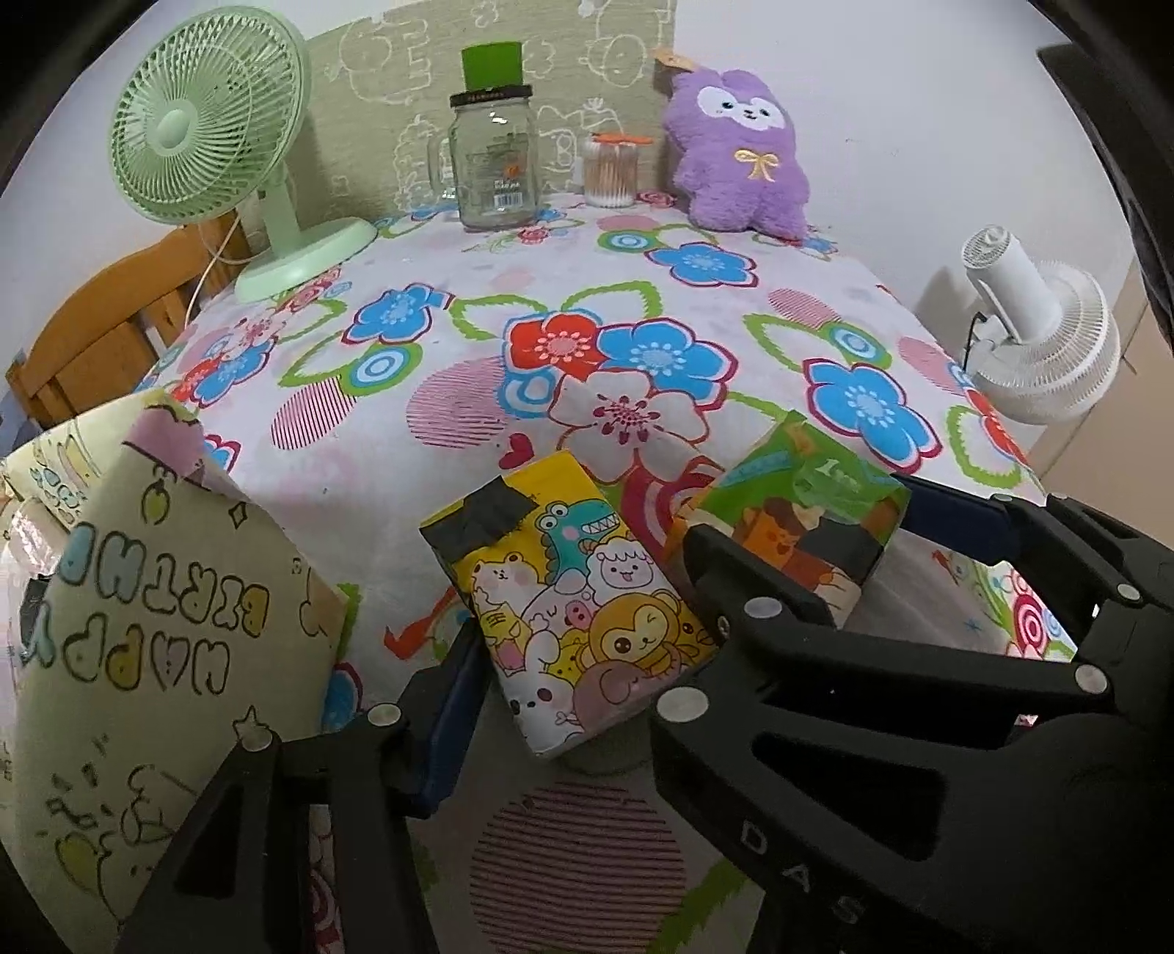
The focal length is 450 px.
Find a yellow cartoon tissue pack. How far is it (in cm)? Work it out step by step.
Pixel: (573, 599)
Endpoints: (485, 643), (643, 550)
Size in the image = sqrt((643 - 485)^2 + (643 - 550)^2) = 183 px
Physical size ≈ 4.5 cm
Depth = focal length * physical size / size in the image = 450 * 4.5 / 183 = 11.1 cm
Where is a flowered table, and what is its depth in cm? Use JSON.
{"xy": [588, 309], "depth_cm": 24.3}
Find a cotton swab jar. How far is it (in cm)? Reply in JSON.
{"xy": [610, 169], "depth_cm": 35.1}
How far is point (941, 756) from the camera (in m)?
0.04
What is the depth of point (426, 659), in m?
0.13
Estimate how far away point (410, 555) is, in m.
0.15
